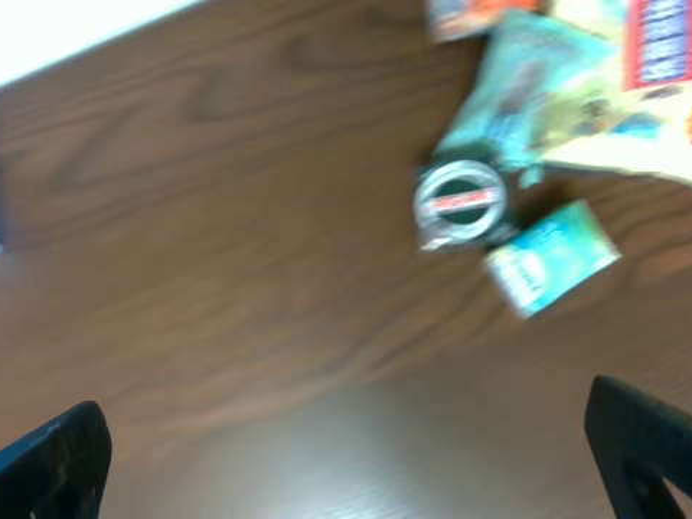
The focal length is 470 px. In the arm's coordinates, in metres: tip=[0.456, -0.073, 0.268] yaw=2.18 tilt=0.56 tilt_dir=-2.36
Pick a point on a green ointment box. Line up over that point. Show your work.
Green ointment box: at (562, 251)
Spot straight below the gripper: (372, 345)
Gap right in the picture ~ 0.135 m
Gap up in the picture ~ 0.070 m
Picture right, in the arm's axes = (cos(yaw), sin(yaw)) = (cos(2.18), sin(2.18)) = (-0.572, 0.820)
Picture up, in the arm's axes = (-sin(yaw), cos(yaw)) = (-0.820, -0.572)
Move = gap right * picture right + gap up * picture up = 0.135 * (-0.572, 0.820) + 0.070 * (-0.820, -0.572) = (-0.135, 0.071) m
New position = tip + move = (0.456, -0.073) + (-0.135, 0.071) = (0.321, -0.002) m
Distance to move = sqrt((-0.135)**2 + 0.071**2) = 0.153 m
Already lined up (within 0.02 m)? 0.153 >= 0.02, so no
